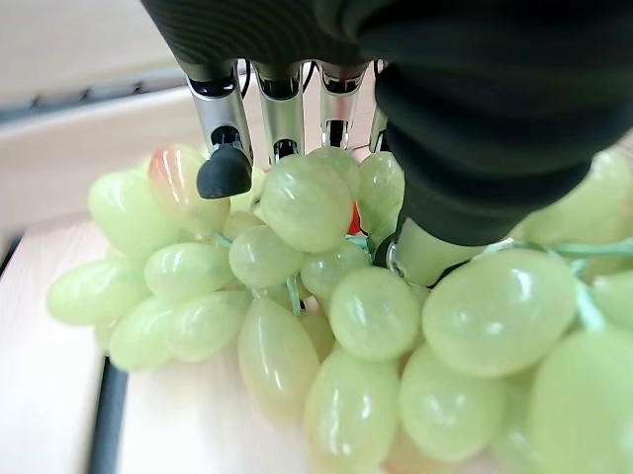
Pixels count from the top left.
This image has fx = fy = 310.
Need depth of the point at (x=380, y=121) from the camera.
approx. 15.0 centimetres

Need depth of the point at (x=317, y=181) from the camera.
approx. 9.9 centimetres

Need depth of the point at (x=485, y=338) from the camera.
approx. 7.5 centimetres

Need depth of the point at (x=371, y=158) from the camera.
approx. 13.9 centimetres

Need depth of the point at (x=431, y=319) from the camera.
approx. 8.3 centimetres

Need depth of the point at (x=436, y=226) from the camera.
approx. 7.4 centimetres

